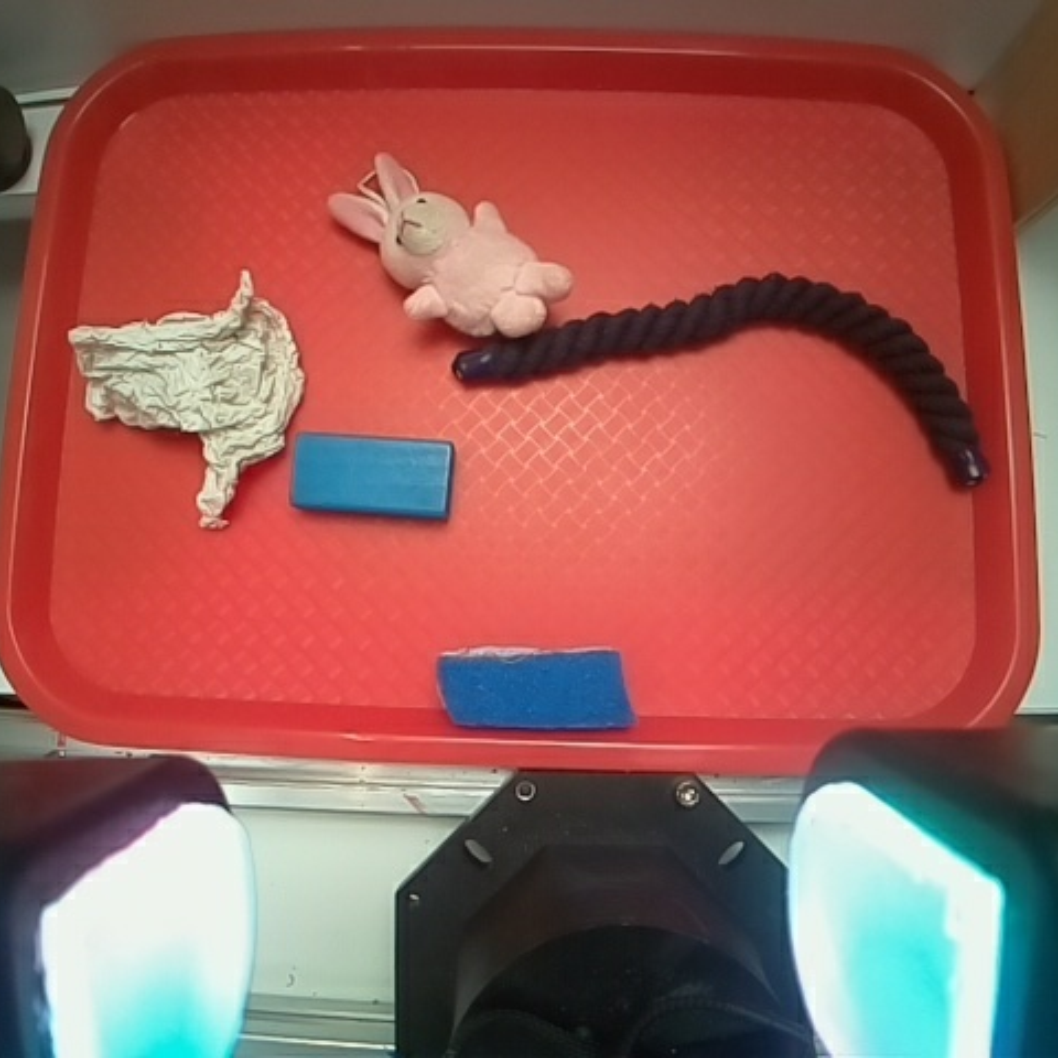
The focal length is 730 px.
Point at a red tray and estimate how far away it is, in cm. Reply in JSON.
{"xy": [754, 574], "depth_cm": 29.3}
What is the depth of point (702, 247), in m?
0.31
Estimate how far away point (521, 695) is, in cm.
27.5
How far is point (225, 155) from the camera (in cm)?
32.0
